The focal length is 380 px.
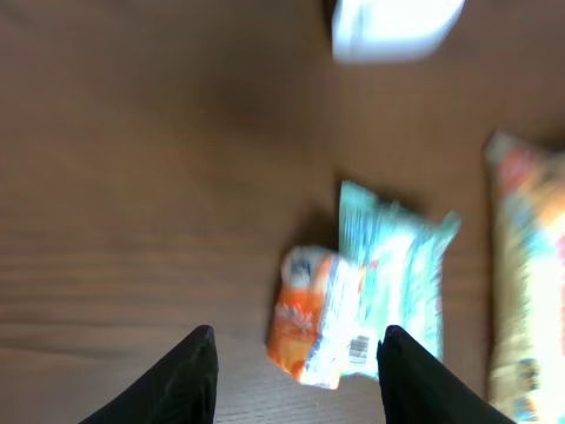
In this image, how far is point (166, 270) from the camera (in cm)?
25.3

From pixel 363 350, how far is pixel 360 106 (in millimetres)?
171

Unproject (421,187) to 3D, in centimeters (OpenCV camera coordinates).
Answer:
(10.5, -1.8, 28.5)

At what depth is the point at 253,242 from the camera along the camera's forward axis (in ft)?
0.862

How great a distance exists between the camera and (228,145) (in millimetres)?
266

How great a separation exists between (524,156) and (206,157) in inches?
9.26

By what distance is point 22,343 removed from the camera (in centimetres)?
23.6

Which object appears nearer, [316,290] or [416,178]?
[316,290]

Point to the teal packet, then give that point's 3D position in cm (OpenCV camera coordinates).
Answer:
(398, 283), at (7.0, 4.3, 22.9)

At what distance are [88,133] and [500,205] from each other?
292mm

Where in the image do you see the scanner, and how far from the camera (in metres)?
(397,24), 0.253 metres

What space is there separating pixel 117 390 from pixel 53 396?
0.120ft

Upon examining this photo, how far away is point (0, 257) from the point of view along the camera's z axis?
0.239 metres

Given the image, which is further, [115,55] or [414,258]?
[115,55]

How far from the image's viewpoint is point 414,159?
0.287m

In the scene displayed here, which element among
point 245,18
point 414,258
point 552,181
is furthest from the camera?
point 245,18

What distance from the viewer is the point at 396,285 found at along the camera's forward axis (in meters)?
0.229

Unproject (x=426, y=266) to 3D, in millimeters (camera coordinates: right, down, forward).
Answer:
(88, 33, 229)

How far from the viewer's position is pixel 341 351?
0.229 meters
